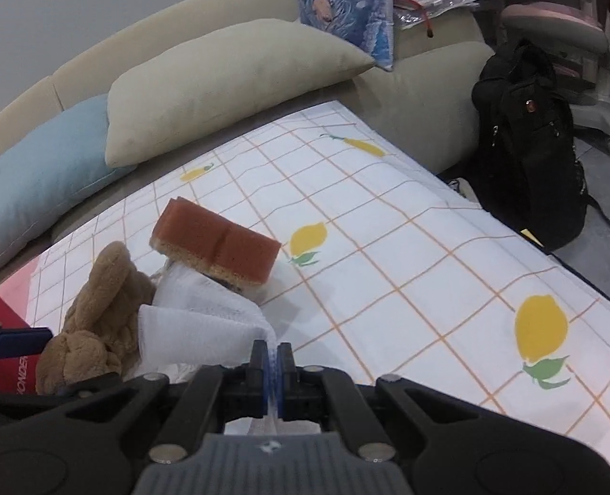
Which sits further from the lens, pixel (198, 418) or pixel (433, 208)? Pixel (433, 208) is the farther one.
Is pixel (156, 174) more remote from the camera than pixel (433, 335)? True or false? True.
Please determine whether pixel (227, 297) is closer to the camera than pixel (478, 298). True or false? True.
